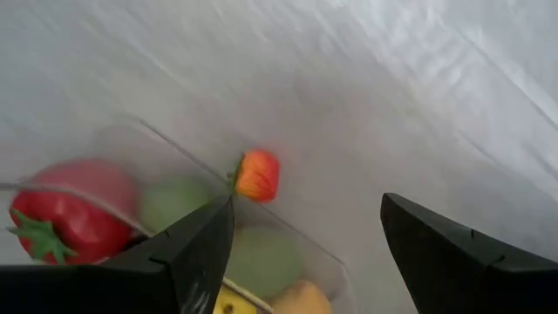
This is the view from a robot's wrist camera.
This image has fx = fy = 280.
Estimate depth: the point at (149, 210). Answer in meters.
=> 0.178 meters
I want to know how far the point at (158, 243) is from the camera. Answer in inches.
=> 2.6 inches
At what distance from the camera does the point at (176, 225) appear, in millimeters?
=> 78 millimeters
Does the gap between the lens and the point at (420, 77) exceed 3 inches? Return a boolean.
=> true
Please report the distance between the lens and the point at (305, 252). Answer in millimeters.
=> 231 millimeters
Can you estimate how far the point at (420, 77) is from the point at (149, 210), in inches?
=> 7.3 inches
